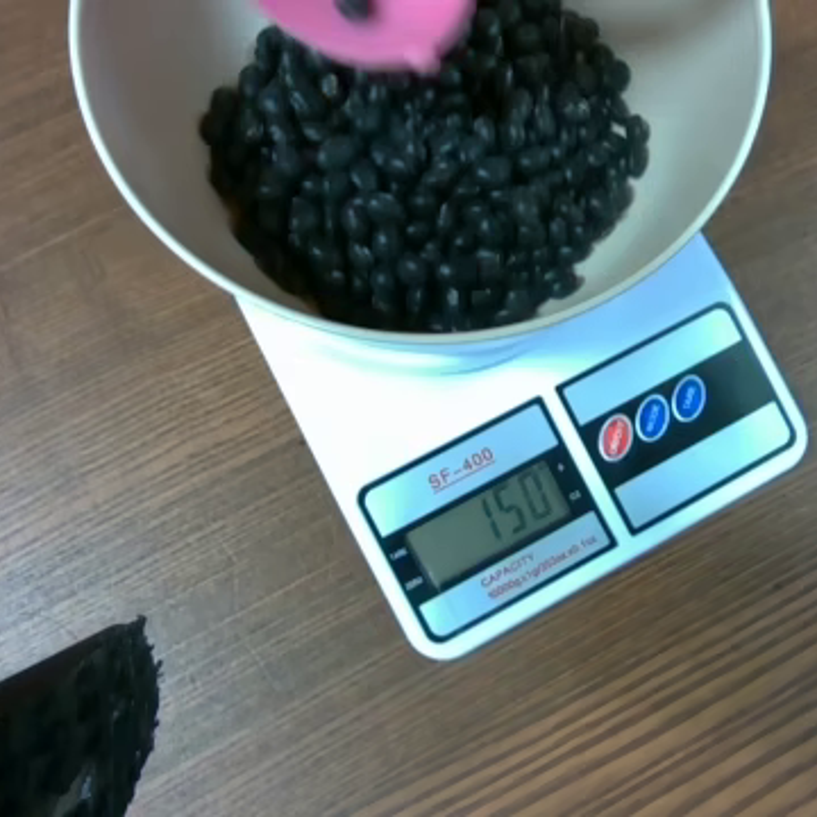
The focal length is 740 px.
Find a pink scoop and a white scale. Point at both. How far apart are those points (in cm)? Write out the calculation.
Pink scoop: at (400, 41), depth ≈ 17.8 cm
White scale: at (520, 468), depth ≈ 24.2 cm
Gap in the image plane ≈ 11.2 cm
Depth gap = 24.2 - 17.8 = 6.4 cm
Straight-line distance = sqrt(gap in the image plane^2 + depth gap^2) = sqrt(11.2^2 + 6.4^2) = 12.9 cm
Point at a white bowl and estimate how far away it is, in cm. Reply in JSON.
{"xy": [157, 48], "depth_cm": 20.0}
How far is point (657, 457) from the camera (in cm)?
24.8
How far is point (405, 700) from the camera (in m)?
0.246
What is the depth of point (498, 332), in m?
0.164
